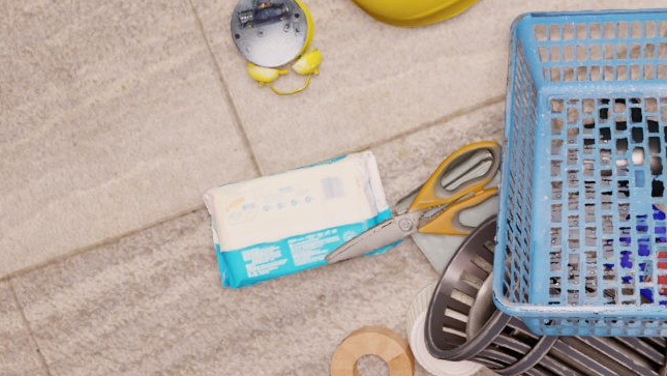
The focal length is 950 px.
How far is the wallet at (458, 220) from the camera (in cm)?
104.1
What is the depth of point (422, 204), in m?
0.994
